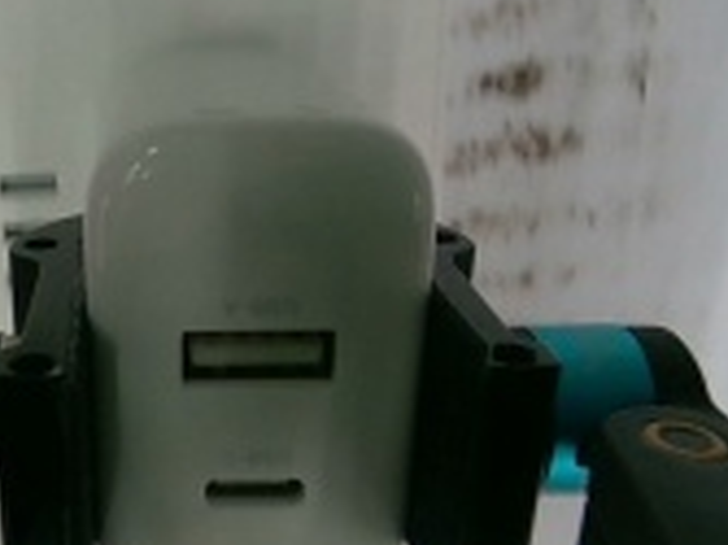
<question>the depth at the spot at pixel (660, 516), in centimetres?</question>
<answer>The depth is 7.0 centimetres.</answer>
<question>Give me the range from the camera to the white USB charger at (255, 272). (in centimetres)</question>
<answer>8.8 centimetres, roughly.</answer>
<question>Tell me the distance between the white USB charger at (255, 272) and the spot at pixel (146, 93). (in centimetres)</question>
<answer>It comes to 4.3 centimetres.</answer>
